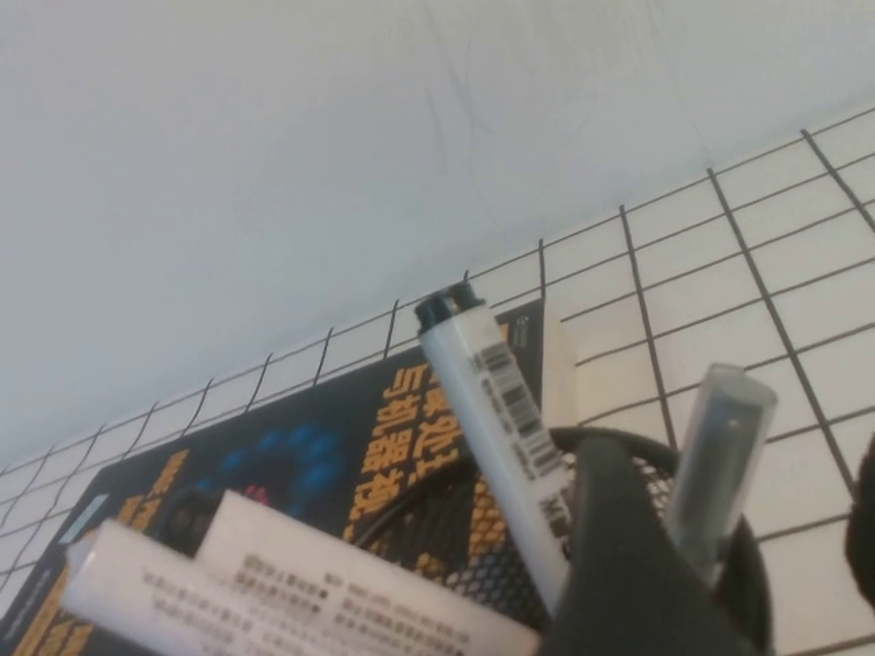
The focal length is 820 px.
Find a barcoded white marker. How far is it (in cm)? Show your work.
Position in the image: (499, 438)
Edge pixels: (475, 462), (546, 429)
Span in the image = sqrt((546 - 475)^2 + (462 - 429)^2) = 78 px
Actual span: about 1.5 cm
Depth = focal length * actual span / span in the image = 820 * 1.5 / 78 = 15.8 cm
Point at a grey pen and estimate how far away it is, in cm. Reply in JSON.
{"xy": [718, 438], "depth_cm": 11.8}
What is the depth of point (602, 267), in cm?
43.2
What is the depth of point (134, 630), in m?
0.135
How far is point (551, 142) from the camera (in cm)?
45.5
